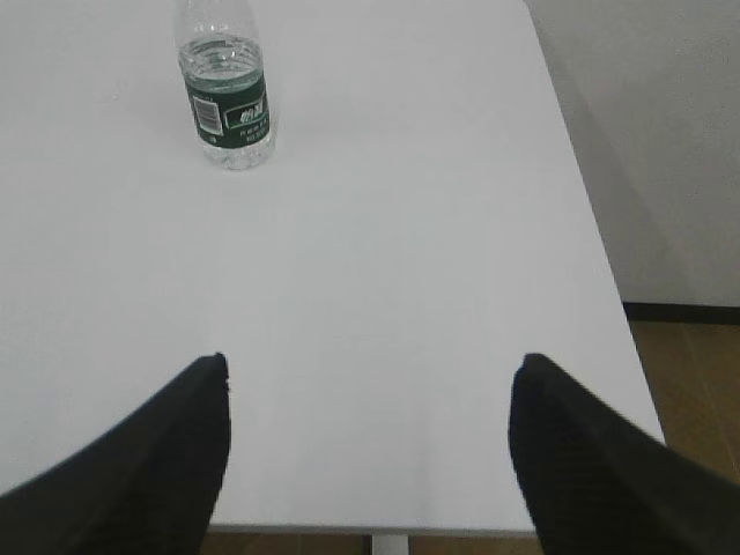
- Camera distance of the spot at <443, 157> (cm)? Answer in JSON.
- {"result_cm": 48.8}
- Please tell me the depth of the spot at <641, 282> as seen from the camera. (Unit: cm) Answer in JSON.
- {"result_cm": 126.4}
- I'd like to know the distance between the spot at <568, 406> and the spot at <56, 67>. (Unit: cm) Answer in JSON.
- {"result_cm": 55.6}
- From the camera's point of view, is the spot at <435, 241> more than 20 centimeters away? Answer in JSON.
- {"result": true}
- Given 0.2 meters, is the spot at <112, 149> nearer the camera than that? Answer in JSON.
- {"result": false}
